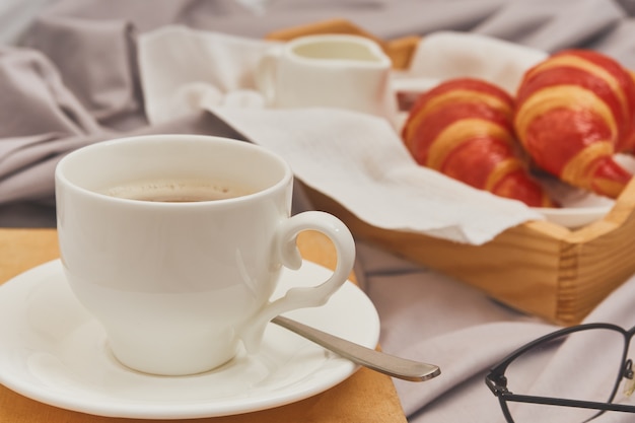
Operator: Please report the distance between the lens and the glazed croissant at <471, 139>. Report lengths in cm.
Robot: Its depth is about 66.1 cm.
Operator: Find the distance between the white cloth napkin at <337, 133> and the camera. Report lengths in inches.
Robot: 27.2 in.
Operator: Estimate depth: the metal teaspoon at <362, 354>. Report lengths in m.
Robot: Around 0.458 m.
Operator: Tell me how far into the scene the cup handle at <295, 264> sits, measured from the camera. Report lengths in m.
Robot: About 0.467 m.
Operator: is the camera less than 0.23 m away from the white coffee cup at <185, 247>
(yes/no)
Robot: No
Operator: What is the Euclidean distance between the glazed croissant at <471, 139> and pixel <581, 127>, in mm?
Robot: 59 mm or so.
